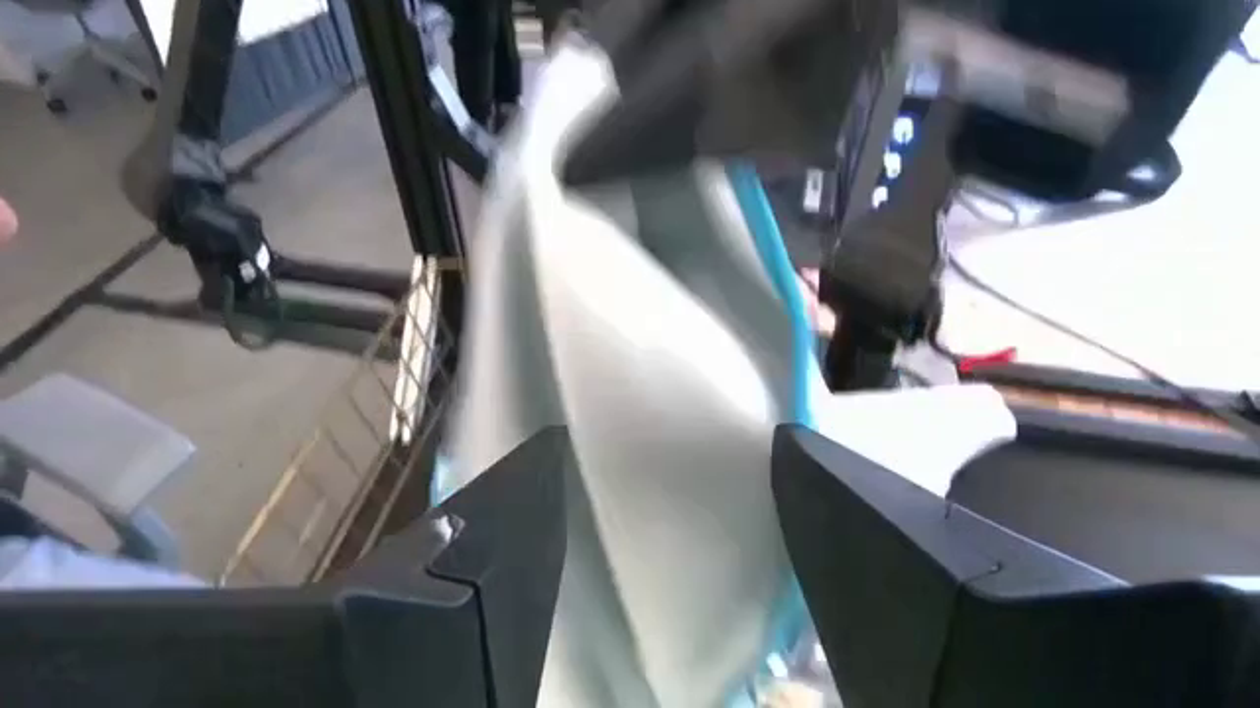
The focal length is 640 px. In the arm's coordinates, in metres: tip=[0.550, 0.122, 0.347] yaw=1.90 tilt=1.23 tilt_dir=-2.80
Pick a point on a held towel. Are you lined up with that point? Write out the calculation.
Held towel: pixel (650, 374)
Where the gripper would land if lowered vertically: (684, 510)
Error right in the picture ≈ -0.006 m
Error up in the picture ≈ 0.014 m
Picture right, in the arm's axes = (cos(yaw), sin(yaw)) = (cos(1.90), sin(1.90)) = (-0.323, 0.946)
Picture up, in the arm's axes = (-sin(yaw), cos(yaw)) = (-0.946, -0.323)
Move = error right * picture right + error up * picture up = -0.006 * (-0.323, 0.946) + 0.014 * (-0.946, -0.323) = (-0.011, -0.010) m
New position = tip + move = (0.550, 0.122) + (-0.011, -0.010) = (0.539, 0.112) m
Distance to move = sqrt((-0.011)^2 + (-0.010)^2) = 0.015 m
Lined up (within 0.02 m)? 0.015 < 0.02, so yes
